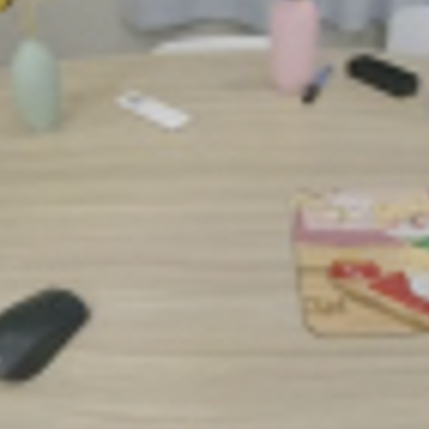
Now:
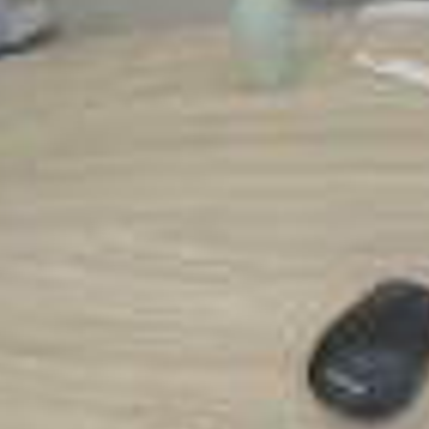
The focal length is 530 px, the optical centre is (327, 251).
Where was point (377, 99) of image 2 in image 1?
[119, 138]
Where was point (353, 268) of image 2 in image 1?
[34, 278]
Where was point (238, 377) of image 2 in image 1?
out of view
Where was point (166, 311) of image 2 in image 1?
out of view
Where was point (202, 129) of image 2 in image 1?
out of view
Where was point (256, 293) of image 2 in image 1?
out of view
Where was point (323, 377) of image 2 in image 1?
out of view
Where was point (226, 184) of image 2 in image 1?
out of view
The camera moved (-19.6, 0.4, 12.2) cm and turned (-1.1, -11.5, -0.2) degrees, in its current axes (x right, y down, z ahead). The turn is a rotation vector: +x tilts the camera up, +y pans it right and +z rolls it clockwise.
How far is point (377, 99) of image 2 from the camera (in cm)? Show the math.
In image 1: (119, 138)
Lens distortion: too large to triangulate
Depth: about 57.2 cm
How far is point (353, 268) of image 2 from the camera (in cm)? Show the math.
In image 1: (34, 278)
Lens distortion: too large to triangulate
Depth: about 37.0 cm
